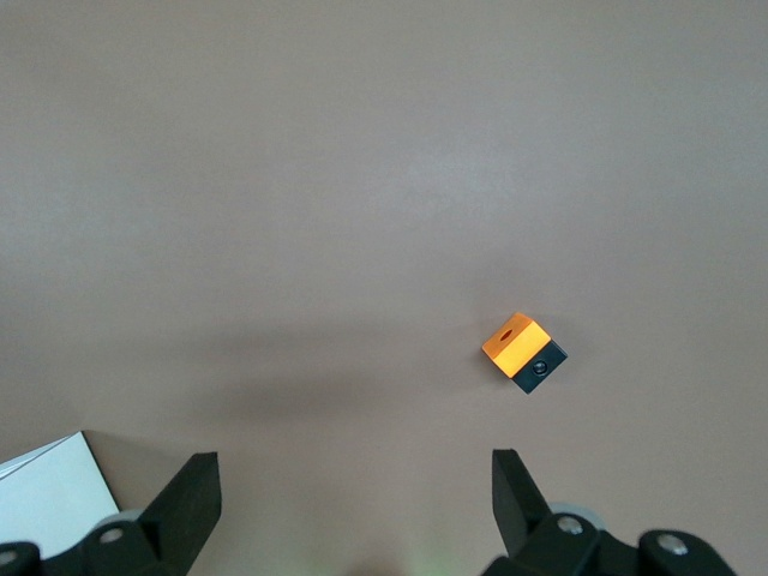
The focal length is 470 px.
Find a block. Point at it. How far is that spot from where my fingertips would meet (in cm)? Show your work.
Where the fingertips would meet: at (356, 459), depth ≈ 16.4 cm
Block: at (521, 348), depth ≈ 57.5 cm
Ahead = object depth − fingertip depth = 57.5 − 16.4 = 41.1 cm
Right of the fingertips ≈ 17.8 cm
Down from the fingertips ≈ 1.3 cm
Straight-line distance = √(ahead² + right² + down²) = √(41.1² + 17.8² + 1.3²) = 44.8 cm
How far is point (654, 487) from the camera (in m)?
0.674
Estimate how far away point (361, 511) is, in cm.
68.0
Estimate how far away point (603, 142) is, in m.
0.619
